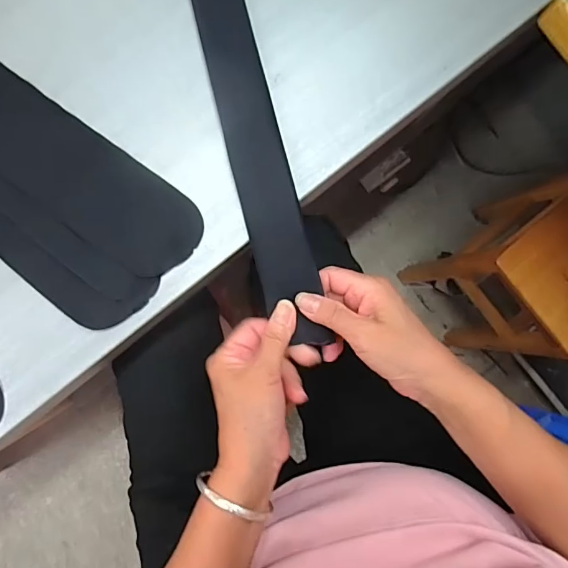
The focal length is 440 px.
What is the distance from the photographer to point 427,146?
1.12 meters

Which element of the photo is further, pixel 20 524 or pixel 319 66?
pixel 20 524

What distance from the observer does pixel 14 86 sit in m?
0.36

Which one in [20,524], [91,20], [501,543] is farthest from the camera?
[20,524]

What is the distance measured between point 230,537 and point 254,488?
3.8 cm

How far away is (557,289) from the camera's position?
751 millimetres

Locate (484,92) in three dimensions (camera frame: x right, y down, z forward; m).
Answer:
(0.530, -0.510, 1.197)

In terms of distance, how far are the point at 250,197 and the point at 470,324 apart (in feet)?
3.05

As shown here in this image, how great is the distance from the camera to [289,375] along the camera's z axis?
1.204 feet

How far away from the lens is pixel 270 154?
37.6 centimetres

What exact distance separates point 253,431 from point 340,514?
4.43 inches

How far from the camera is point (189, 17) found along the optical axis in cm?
38.7

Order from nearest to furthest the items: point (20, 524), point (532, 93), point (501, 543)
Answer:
point (501, 543) < point (20, 524) < point (532, 93)

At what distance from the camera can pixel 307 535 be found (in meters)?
0.36

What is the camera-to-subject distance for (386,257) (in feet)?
3.83

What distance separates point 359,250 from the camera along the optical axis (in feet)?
3.77

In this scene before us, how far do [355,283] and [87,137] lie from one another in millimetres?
259

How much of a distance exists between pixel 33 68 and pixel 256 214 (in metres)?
0.23

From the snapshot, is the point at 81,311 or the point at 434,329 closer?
the point at 81,311

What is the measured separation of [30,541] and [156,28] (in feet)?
3.69

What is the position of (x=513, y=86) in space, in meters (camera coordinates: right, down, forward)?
(0.588, -0.510, 1.164)

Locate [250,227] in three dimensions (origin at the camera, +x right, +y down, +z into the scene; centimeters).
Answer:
(-2.9, -4.9, 37.7)
